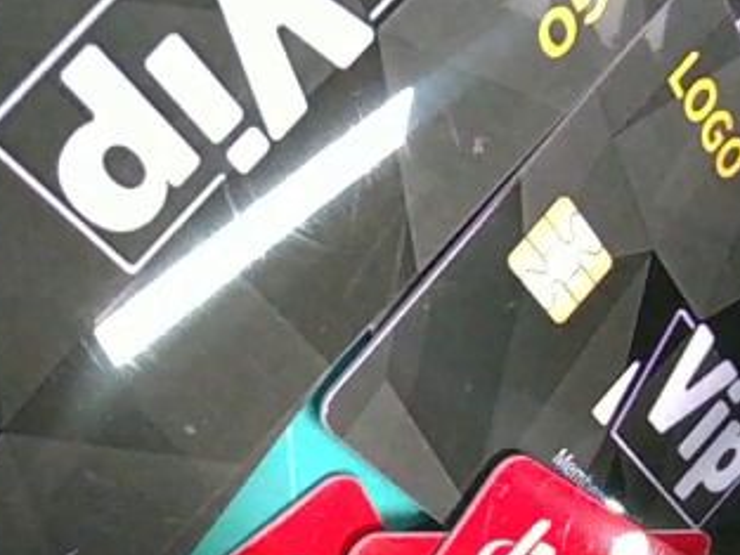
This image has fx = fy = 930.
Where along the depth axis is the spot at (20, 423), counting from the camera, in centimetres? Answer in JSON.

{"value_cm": 6.6}

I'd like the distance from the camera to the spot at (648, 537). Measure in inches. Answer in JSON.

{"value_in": 4.3}

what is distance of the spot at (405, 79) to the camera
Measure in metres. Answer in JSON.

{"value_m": 0.075}

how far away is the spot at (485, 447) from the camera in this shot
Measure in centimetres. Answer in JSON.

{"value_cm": 9.3}

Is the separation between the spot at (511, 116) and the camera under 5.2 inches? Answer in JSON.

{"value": true}

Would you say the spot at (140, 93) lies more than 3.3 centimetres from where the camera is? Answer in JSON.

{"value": true}

